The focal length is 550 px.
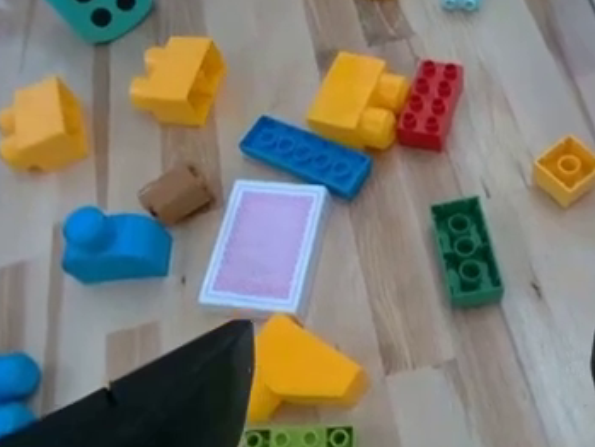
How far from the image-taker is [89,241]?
0.365m

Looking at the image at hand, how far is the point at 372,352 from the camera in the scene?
1.088 ft

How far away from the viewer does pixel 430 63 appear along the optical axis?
1.316ft

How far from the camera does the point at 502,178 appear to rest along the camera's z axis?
1.195 feet

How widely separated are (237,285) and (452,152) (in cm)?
17.4

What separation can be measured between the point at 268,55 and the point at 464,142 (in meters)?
0.187

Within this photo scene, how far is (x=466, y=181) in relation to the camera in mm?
371

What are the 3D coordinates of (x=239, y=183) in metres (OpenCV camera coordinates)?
(-0.039, -0.027, 0.395)

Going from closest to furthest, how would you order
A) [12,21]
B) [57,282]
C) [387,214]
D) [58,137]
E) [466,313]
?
[466,313] → [387,214] → [57,282] → [58,137] → [12,21]

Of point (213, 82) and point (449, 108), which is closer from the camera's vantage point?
point (449, 108)

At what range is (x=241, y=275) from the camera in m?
0.360

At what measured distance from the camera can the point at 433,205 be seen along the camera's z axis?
0.342m

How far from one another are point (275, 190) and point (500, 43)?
21.2 centimetres

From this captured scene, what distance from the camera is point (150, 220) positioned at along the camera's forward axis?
0.390 metres

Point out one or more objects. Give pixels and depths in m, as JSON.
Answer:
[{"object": "card", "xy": [263, 246], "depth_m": 0.366}]

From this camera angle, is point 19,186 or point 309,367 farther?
point 19,186

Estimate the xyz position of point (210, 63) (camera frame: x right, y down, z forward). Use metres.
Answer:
(-0.067, -0.126, 0.459)

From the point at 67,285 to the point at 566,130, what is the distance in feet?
1.213
